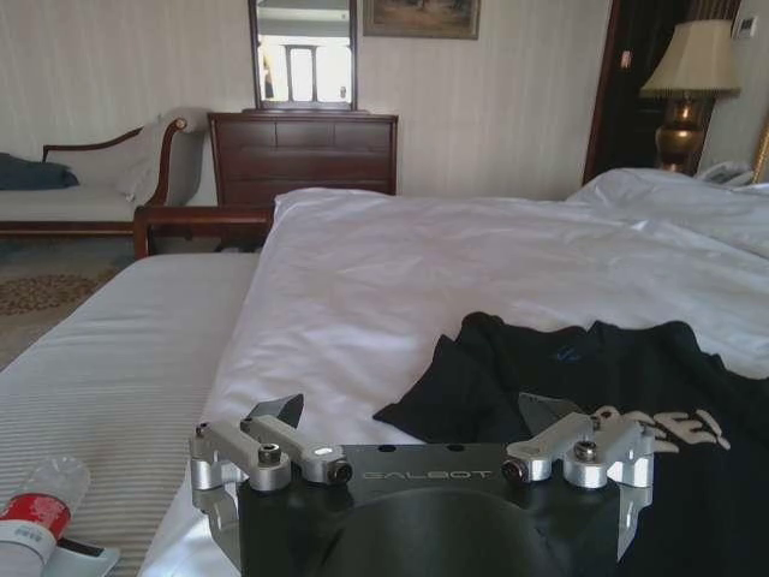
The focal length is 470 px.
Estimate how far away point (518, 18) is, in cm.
326.0
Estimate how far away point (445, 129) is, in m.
3.468
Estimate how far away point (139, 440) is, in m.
0.680
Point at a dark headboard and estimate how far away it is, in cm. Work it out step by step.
Position in the image: (268, 153)
Edge pixels: (214, 158), (395, 158)
Size in pixels = 395 - 214 = 181 px
True size ≈ 113.1 cm
Distance = focal length * true size / size in pixels = 470 * 113.1 / 181 = 293.7 cm
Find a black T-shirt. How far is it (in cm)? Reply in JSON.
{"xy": [705, 523], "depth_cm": 34.8}
